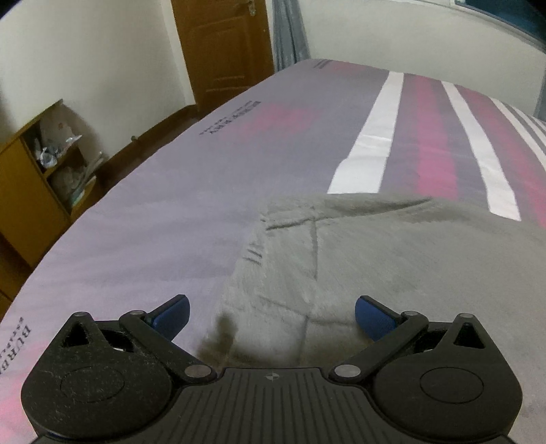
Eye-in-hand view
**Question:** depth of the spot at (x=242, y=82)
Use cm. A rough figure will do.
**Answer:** ~176 cm

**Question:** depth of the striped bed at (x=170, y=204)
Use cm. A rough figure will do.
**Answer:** ~29 cm

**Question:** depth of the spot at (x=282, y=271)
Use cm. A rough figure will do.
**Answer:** ~21 cm

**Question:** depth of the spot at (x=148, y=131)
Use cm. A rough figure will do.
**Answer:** ~182 cm

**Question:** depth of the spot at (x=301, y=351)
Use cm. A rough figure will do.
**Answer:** ~16 cm

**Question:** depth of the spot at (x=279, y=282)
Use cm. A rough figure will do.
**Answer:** ~20 cm

